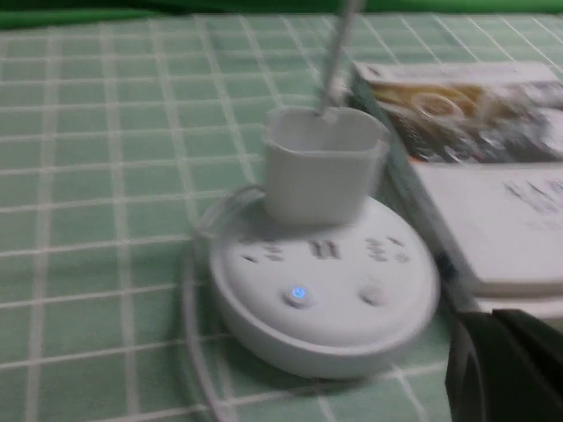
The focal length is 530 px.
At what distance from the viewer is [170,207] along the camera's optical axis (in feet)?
1.23

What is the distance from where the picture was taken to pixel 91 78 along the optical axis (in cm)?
48.4

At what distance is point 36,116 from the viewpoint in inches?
17.18

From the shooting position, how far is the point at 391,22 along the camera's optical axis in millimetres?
634

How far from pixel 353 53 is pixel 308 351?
0.39 m

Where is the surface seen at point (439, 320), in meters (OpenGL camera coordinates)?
(0.097, -0.068, -0.323)

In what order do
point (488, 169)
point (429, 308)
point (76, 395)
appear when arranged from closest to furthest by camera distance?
point (76, 395)
point (429, 308)
point (488, 169)

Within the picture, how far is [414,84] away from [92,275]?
302 millimetres

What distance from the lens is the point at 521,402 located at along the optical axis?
0.09m

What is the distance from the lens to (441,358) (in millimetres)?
303

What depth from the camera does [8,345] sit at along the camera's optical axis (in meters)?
0.29

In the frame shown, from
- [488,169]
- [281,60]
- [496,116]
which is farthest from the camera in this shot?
[281,60]

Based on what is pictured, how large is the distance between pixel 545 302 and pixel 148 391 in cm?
22.7

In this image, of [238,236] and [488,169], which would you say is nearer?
[238,236]

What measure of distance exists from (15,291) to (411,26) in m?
0.52

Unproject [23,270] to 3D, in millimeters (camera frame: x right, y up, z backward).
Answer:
(-157, -36, -326)

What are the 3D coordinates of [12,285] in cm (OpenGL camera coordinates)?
(-15.9, -4.4, -31.7)

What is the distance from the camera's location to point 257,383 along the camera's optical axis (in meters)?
0.28

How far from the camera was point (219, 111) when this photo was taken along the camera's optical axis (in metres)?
0.47

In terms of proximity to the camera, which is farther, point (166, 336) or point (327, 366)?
point (166, 336)

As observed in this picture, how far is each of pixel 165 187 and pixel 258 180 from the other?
70 mm

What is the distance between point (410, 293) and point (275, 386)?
9.1cm

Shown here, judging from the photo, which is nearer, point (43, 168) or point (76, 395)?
point (76, 395)
